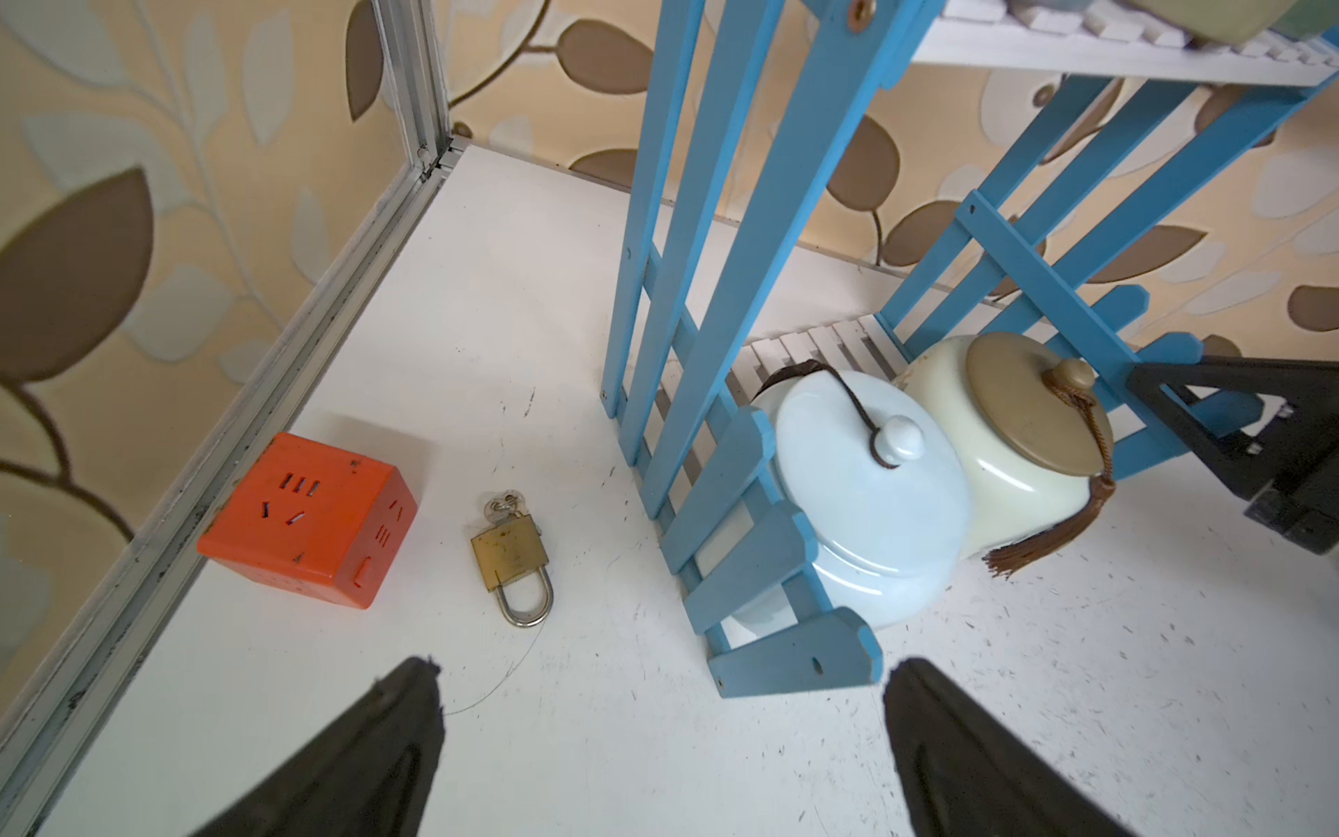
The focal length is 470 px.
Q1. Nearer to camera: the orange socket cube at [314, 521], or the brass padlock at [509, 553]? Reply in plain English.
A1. The nearer to the camera, of the orange socket cube at [314, 521] and the brass padlock at [509, 553], is the orange socket cube.

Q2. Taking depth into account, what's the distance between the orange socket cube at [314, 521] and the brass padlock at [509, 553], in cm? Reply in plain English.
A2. The estimated distance from the brass padlock at [509, 553] to the orange socket cube at [314, 521] is 9.6 cm.

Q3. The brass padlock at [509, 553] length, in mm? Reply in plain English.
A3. The length of the brass padlock at [509, 553] is about 76 mm.

